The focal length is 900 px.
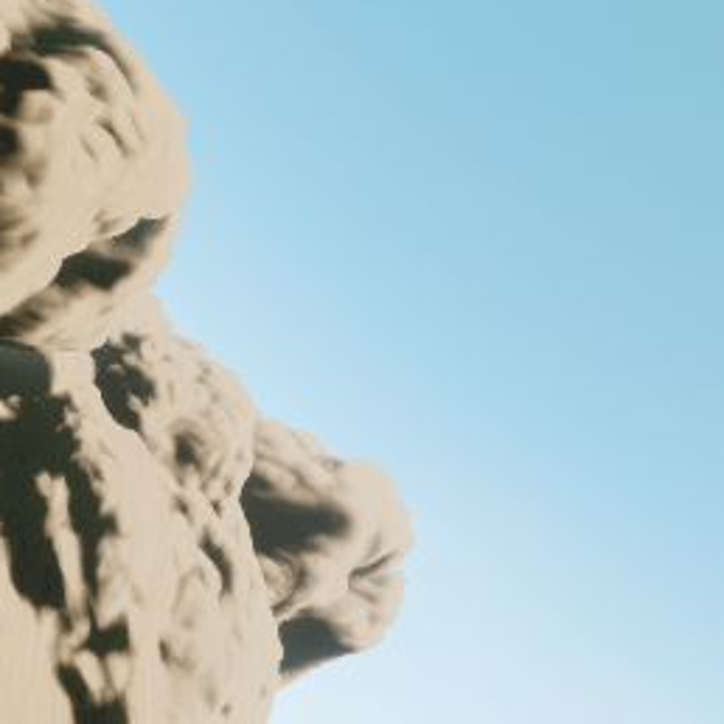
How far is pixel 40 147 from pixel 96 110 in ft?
11.2

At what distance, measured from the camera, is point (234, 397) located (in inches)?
2461

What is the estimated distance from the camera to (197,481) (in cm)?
5538

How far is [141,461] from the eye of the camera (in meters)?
51.7

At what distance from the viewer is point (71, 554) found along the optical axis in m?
41.5

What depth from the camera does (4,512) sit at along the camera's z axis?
1641 inches

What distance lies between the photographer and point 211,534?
52321 mm

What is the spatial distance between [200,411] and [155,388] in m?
3.88

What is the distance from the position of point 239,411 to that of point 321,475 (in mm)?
14157

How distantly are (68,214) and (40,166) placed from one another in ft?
5.31

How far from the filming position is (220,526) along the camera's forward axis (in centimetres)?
5323

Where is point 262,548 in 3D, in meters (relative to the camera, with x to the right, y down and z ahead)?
(-8.15, 14.59, 68.69)

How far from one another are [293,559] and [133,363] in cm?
2225

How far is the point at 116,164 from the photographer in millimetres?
29148

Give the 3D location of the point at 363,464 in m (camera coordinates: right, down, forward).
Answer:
(-0.59, 9.24, 80.48)

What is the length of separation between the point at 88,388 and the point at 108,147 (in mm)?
25854

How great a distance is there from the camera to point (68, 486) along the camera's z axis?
44567mm

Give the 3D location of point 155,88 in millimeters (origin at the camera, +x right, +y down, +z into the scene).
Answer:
(-7369, -9413, 31067)
